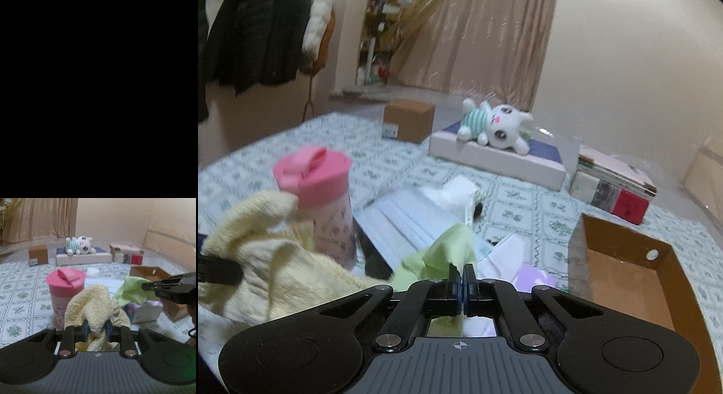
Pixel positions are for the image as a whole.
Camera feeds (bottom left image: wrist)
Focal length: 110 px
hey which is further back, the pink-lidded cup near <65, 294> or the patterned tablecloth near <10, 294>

The patterned tablecloth.

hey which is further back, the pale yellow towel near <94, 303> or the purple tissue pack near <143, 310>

The purple tissue pack.

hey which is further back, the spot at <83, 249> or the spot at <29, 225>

The spot at <29, 225>.

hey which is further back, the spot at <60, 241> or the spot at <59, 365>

The spot at <60, 241>.

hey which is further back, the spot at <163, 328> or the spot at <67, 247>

The spot at <67, 247>.

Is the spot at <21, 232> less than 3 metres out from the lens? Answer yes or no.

Yes.

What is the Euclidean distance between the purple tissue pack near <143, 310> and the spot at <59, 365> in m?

0.278 metres.

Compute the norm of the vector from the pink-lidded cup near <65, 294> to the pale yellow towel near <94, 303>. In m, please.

0.103 metres.

